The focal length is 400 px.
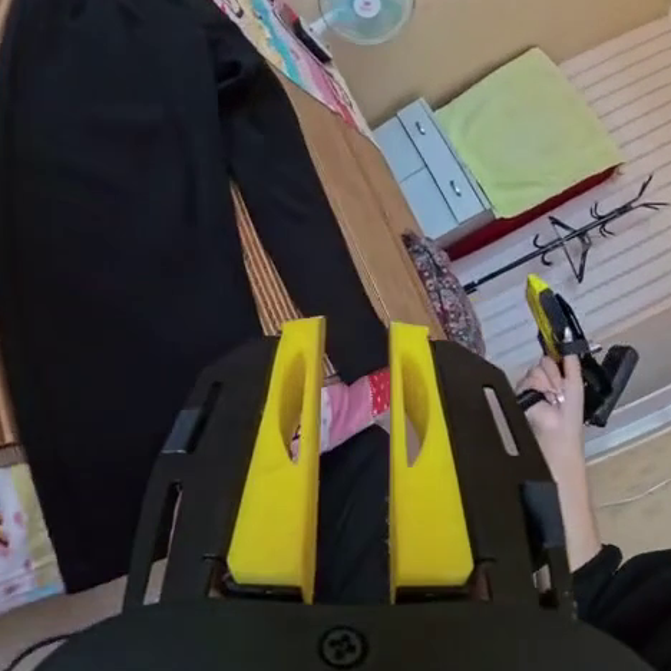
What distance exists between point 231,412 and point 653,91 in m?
3.658

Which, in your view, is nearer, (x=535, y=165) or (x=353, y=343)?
(x=353, y=343)

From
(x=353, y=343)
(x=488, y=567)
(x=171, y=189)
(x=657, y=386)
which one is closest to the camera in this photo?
(x=488, y=567)

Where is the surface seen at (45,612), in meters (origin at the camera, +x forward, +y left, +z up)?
(0.207, 0.214, -0.199)

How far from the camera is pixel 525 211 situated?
7.855 feet

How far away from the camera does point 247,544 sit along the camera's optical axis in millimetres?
66

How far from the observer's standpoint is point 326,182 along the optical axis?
87.1 centimetres

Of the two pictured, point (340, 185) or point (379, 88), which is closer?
point (340, 185)

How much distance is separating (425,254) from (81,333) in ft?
3.331

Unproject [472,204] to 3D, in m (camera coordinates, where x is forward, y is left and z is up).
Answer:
(2.236, -0.806, 0.779)

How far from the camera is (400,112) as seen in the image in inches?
94.68

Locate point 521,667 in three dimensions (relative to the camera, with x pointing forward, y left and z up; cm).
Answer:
(4.1, -2.5, -4.6)

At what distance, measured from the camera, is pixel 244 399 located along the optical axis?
3.67 inches

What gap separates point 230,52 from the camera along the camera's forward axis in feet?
1.921

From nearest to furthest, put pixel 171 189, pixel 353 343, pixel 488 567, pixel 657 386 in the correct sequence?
pixel 488 567 → pixel 171 189 → pixel 353 343 → pixel 657 386

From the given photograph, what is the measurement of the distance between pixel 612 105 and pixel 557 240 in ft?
4.220

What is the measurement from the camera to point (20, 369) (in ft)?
0.698

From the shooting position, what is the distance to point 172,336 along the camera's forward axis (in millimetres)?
329

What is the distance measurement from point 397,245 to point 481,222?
1540 millimetres

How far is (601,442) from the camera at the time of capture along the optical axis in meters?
2.346

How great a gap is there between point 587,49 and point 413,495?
12.305 ft

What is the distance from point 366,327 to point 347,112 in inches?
41.67

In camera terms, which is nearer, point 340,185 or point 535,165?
point 340,185
